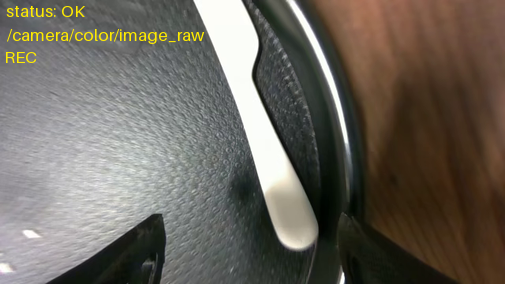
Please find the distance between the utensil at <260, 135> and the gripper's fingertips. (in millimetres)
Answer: 56
